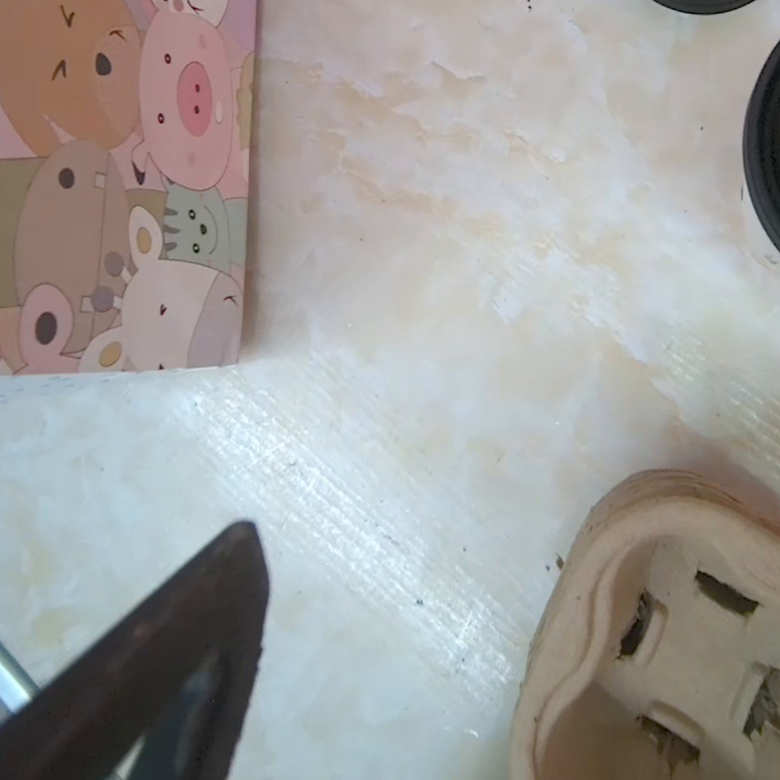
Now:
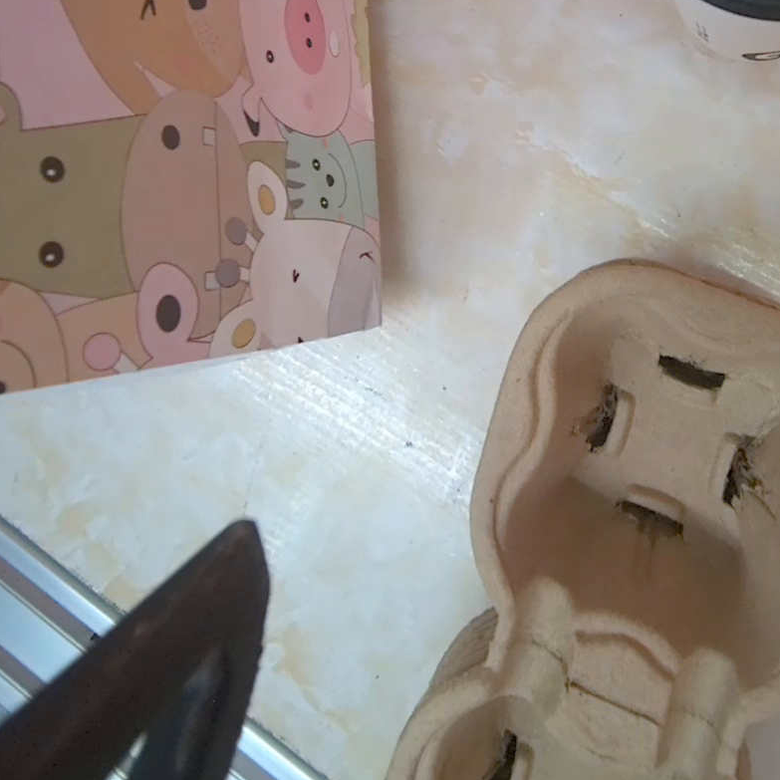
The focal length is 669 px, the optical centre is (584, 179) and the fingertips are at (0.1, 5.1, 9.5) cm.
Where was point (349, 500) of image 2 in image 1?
[347, 652]
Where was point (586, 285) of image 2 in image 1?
[654, 512]
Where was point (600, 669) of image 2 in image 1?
out of view
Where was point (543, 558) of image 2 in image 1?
out of view
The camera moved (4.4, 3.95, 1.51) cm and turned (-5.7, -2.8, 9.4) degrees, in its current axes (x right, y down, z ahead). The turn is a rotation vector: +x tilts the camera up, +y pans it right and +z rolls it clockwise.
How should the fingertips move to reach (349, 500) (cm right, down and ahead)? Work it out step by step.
Match in image 1: (347, 652)
Lens distortion: small
With the camera's turn undone = (347, 652) rotated by (5.7, 2.8, -9.4) degrees = (465, 580)
Shift in x = 465 - 349 = 116 px
Pixels from centre = 465 - 584 = -119 px
Depth = (focal length · move right - pixels from centre · move ahead) / shift = (669 · 4.4 - (-119) · 1.51) / 116 = (2943.6 - (-179.69)) / 116 = 3123.29 / 116 = 26.9 cm
Right of the camera ≈ -9.5 cm
Down from the camera ≈ 12.1 cm
Offset = (right, down, depth) - fingertips = (-9.5, 12.1, 26.9) - (0.1, 5.1, 9.5) = (-9.6, 7.0, 17.4) cm
Is that point where the fingertips would close? no
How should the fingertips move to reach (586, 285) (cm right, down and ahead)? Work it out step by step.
Match in image 1: (654, 512)
Lens distortion: small
With the camera's turn undone = (654, 512) rotated by (5.7, 2.8, -9.4) degrees = (730, 417)
Shift in x = 730 - 586 = 144 px
Pixels from centre = 730 - 584 = 146 px
Depth = (focal length · move right - pixels from centre · move ahead) / shift = (669 · 4.4 - 146 · 1.51) / 144 = (2943.6 - 220.46) / 144 = 2723.14 / 144 = 18.9 cm
Right of the camera ≈ 0.1 cm
Down from the camera ≈ 2.8 cm
Offset = (right, down, depth) - fingertips = (0.1, 2.8, 18.9) - (0.1, 5.1, 9.5) = (0.0, -2.3, 9.4) cm
Is that point where the fingertips would close? no
